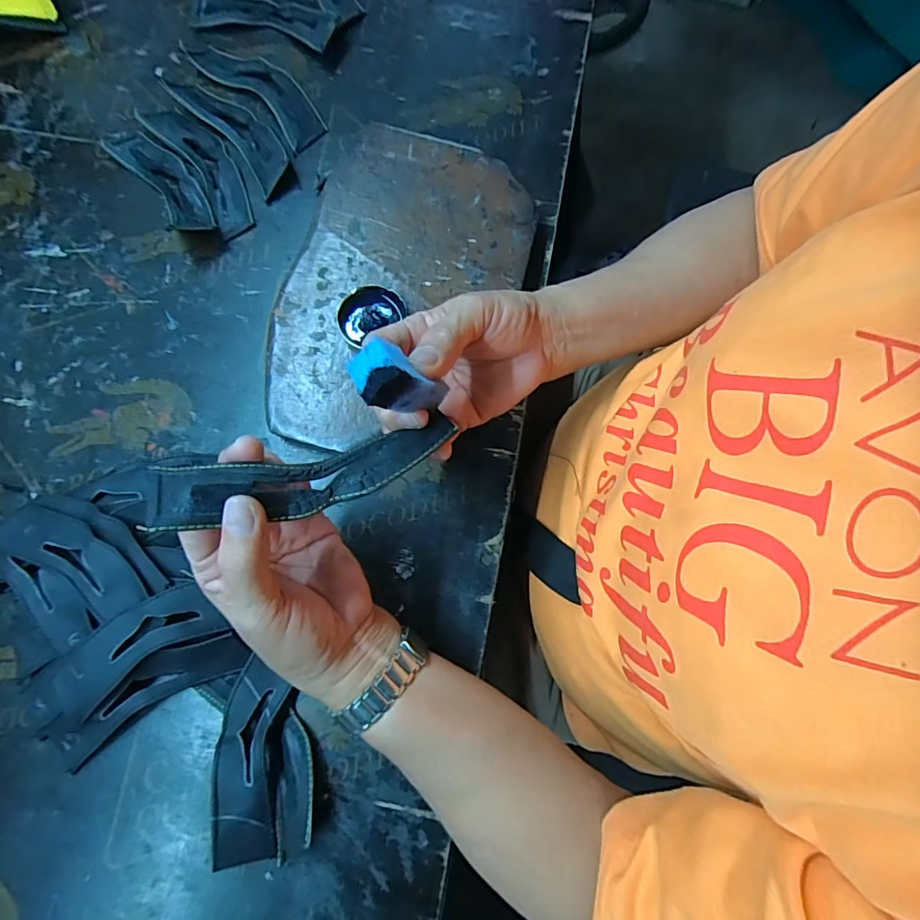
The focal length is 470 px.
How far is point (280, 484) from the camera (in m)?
0.218
